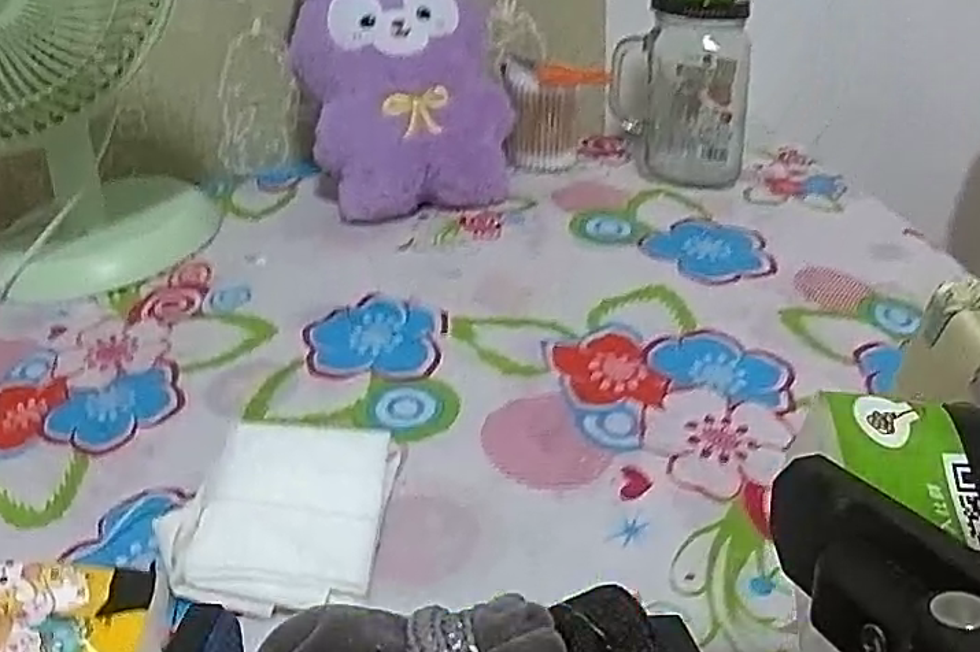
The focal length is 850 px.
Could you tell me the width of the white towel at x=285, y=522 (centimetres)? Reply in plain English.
roughly 7.7 cm
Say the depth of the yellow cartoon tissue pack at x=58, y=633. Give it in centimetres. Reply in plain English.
I'd estimate 25.5 cm.
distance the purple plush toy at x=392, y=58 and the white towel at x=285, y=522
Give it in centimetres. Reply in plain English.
Roughly 36.3 cm.
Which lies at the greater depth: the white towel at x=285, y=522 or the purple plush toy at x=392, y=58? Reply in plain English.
The purple plush toy is more distant.
